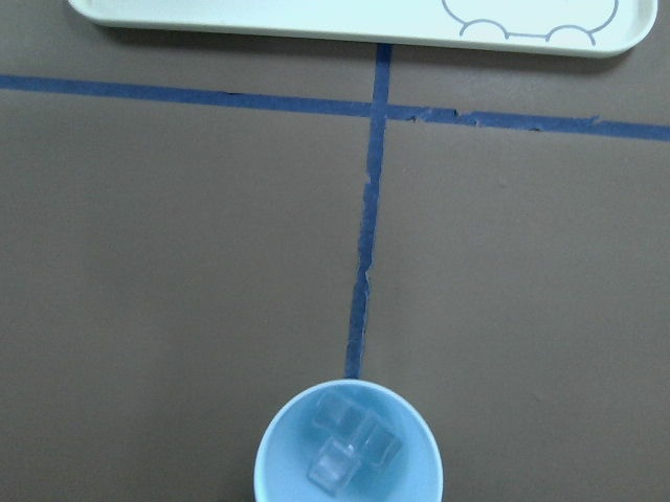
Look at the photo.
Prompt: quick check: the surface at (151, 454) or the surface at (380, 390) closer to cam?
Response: Going with the surface at (380, 390).

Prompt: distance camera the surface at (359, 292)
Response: The surface at (359, 292) sits about 29.0 cm away.

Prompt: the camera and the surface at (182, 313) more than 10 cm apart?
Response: Yes

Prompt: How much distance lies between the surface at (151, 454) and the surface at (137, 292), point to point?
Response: roughly 9.5 cm

